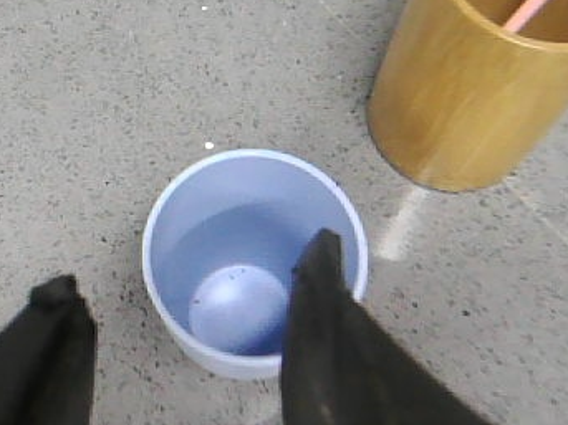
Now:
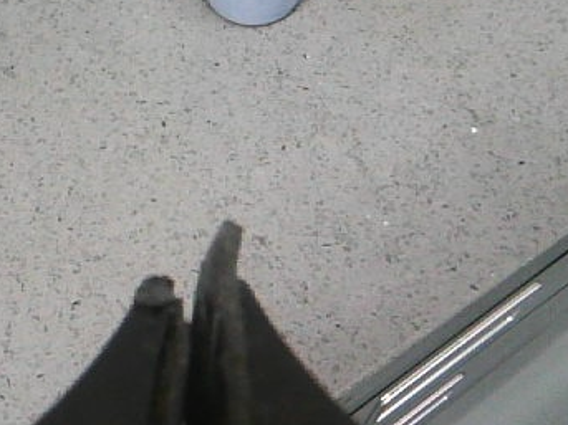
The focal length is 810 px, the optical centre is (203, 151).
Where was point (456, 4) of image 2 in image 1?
[488, 322]
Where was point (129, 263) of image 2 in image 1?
out of view
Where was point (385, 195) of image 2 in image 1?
out of view
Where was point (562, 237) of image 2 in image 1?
out of view
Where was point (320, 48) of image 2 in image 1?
hidden
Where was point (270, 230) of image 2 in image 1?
out of view
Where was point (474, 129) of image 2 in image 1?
out of view
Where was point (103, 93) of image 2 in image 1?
out of view
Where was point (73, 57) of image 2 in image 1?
out of view
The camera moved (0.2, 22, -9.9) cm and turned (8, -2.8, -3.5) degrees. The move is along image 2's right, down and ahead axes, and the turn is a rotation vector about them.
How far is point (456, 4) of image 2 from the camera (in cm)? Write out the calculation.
Match in image 1: (488, 322)
Lens distortion: small
With the camera's turn undone = (488, 322) rotated by (-8, 2.8, 3.5) degrees = (531, 469)
Shift in y = 469 - 4 = 465 px
Pixels from centre = 469 - 151 = 318 px
Depth = (focal length * move down - pixels from centre * move ahead) / shift = (810 * 22 - 318 * (-9.9)) / 465 = (17820 - (-3148.2)) / 465 = 20968.2 / 465 = 45.1 cm
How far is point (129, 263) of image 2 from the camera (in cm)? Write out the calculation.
Match in image 1: out of view, so can't triangulate
Depth by eye ≈ 37.5 cm
